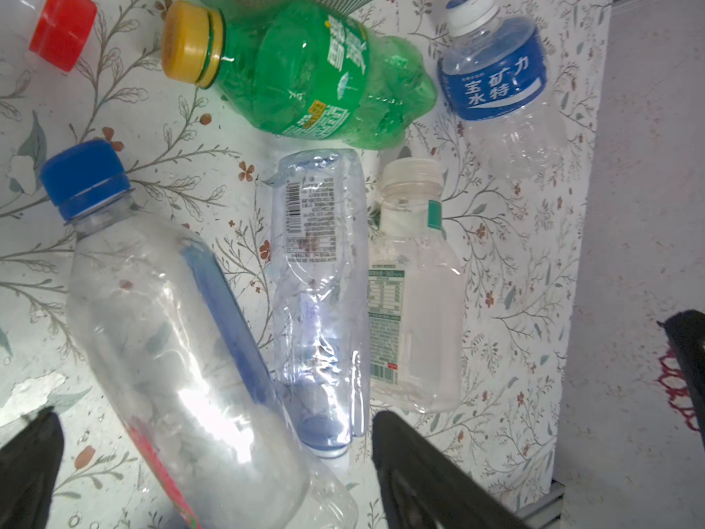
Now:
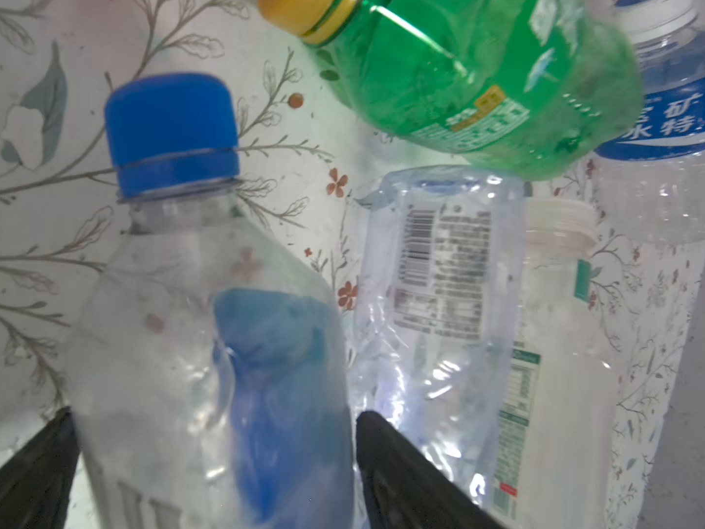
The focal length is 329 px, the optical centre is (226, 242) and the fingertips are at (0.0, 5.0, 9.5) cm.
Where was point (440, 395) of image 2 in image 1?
[320, 301]
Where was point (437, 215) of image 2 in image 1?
[301, 184]
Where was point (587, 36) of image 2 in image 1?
[372, 59]
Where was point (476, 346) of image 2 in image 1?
[336, 265]
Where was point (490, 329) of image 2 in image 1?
[343, 253]
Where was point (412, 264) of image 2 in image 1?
[292, 219]
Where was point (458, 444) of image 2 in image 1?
[333, 330]
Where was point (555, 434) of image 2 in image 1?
[419, 324]
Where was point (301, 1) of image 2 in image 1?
[185, 65]
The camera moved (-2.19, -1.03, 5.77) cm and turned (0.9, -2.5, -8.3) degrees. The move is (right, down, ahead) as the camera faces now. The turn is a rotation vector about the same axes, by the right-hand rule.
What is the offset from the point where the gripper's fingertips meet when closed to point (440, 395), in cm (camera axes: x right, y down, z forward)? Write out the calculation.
Same point in image 1: (320, 301)
Lens distortion: small
Corrected for the turn = (320, 301) rotated by (-0.9, 2.5, 8.3) degrees = (326, 321)
Parallax in x = 326 - 440 = -114 px
Pixels from centre = 326 - 226 = 100 px
Depth = (focal length * move right - pixels from centre * move ahead) / parallax = (329 * (-2.19) - 100 * 5.77) / (-114) = (-720.51 - 577) / (-114) = -1297.51 / (-114) = 11.4 cm
Right of the camera ≈ 7.5 cm
Down from the camera ≈ 5.0 cm
From the fingertips = (right, down, depth) - fingertips = (7.5, 5.0, 11.4) - (0.0, 5.0, 9.5) = (7.5, 0.0, 1.9) cm
Would the fingertips close on that exact spot? no
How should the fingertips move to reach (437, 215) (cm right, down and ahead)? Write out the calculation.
Same point in image 1: (301, 184)
Lens distortion: small
Corrected for the turn = (301, 184) rotated by (-0.9, 2.5, 8.3) degrees = (323, 201)
Parallax in x = 323 - 437 = -114 px
Pixels from centre = 323 - 226 = 97 px
Depth = (focal length * move right - pixels from centre * move ahead) / parallax = (329 * (-2.19) - 97 * 5.77) / (-114) = (-720.51 - 559.69) / (-114) = -1280.2 / (-114) = 11.2 cm
Right of the camera = (x - centre x) * depth / focal length = (437 - 226) * 11.2 / 329 = 7.2 cm
Down from the camera = (y - centre y) * depth / focal length = (215 - 242) * 11.2 / 329 = -0.9 cm
From the fingertips = (right, down, depth) - fingertips = (7.2, -0.9, 11.2) - (0.0, 5.0, 9.5) = (7.2, -5.9, 1.7) cm
Would the fingertips close on that exact spot? no
